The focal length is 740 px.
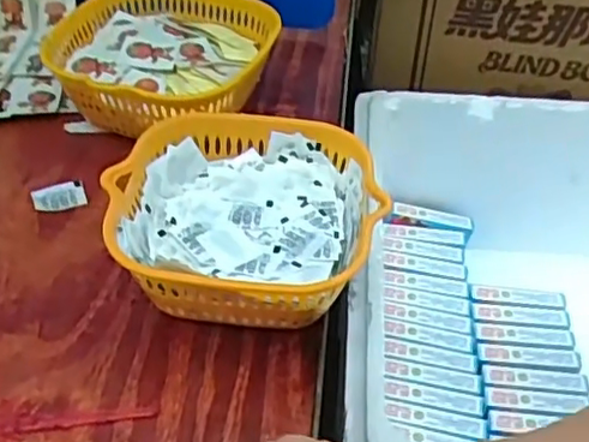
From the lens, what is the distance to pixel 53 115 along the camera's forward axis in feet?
1.752

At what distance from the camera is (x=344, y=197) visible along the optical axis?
0.435 meters

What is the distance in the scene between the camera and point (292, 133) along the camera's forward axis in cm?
44.1

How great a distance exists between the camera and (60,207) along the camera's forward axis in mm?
473

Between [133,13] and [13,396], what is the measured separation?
32.9cm

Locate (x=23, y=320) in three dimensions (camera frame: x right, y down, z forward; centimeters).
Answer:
(-14.9, 5.4, 40.5)

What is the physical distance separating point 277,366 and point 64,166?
8.68 inches

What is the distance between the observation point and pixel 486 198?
2.585ft

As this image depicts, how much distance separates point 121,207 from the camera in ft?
1.277

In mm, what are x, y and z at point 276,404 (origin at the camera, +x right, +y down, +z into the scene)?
(-9, 92, 371)

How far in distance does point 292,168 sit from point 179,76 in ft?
0.394

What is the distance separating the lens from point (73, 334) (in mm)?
401

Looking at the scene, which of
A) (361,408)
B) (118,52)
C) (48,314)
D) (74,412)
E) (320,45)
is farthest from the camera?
(320,45)

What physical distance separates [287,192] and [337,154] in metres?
0.039

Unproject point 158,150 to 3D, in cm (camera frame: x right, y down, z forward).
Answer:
(-8.1, -4.2, 44.0)

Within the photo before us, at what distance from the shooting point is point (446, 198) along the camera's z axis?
2.586 ft

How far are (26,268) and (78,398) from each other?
3.90 inches

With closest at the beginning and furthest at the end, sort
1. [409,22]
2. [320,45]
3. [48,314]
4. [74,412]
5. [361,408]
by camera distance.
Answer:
[74,412] < [48,314] < [361,408] < [320,45] < [409,22]

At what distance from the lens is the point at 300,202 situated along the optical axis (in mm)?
428

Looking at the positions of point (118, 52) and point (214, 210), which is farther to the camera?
point (118, 52)

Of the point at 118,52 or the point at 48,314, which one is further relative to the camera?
the point at 118,52

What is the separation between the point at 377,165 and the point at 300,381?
1.351 feet

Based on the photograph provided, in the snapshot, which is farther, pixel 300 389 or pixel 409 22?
pixel 409 22
